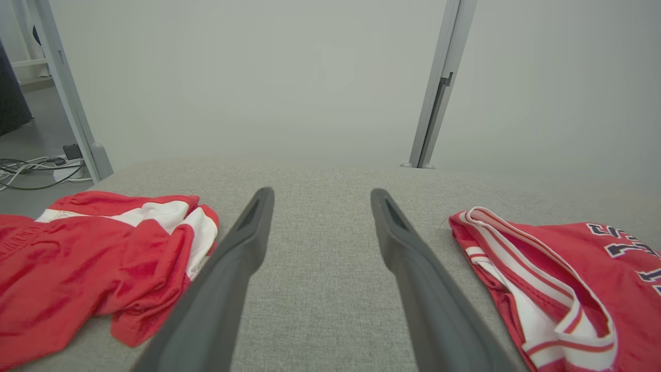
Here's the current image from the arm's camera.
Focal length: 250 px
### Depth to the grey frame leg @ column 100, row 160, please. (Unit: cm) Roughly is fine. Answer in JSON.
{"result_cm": 82}

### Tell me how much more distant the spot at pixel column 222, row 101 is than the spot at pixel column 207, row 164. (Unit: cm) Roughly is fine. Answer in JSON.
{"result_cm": 26}

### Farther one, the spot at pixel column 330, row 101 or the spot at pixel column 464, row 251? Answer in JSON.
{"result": "spot at pixel column 330, row 101"}

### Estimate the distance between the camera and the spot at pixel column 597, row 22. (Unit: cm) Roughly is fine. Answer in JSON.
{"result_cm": 56}

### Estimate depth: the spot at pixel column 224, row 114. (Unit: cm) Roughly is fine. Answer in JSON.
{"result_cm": 73}

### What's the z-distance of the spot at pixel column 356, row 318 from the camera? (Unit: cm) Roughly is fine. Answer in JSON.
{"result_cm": 20}

